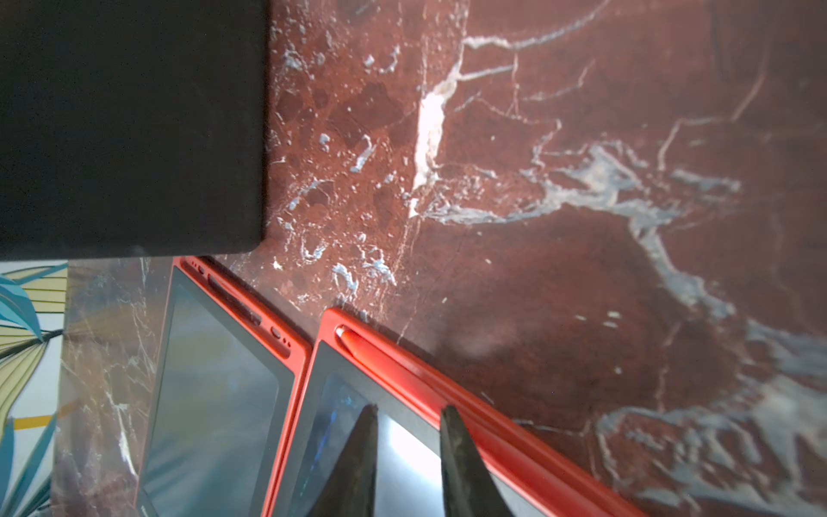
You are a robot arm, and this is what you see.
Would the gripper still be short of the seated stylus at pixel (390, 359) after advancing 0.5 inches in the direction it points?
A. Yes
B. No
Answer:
A.
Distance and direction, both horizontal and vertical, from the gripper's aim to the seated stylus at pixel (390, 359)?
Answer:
0.3 inches to the left and 0.0 inches up
